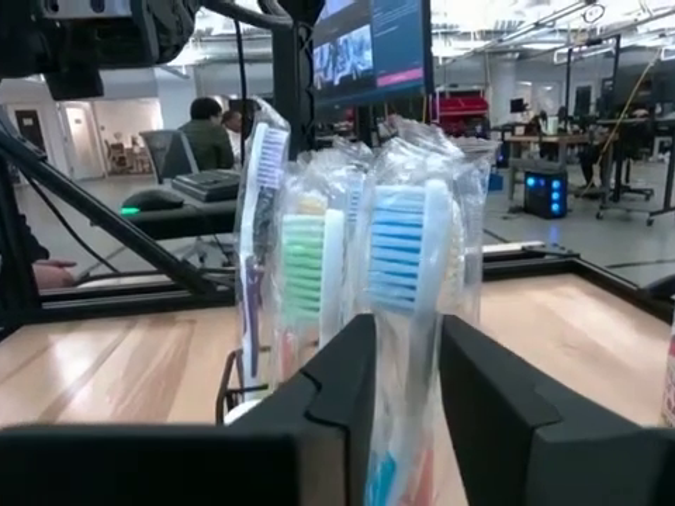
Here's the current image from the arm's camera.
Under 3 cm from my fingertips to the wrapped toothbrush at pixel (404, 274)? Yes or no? yes
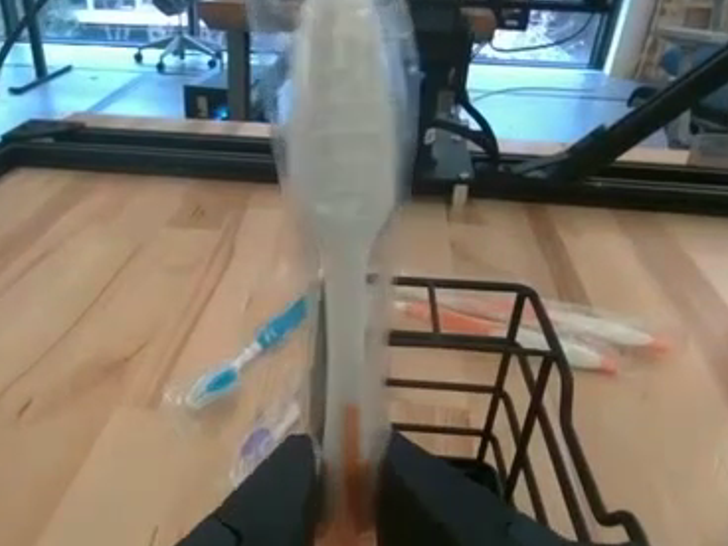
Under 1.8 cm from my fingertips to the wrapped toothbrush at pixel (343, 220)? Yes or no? no
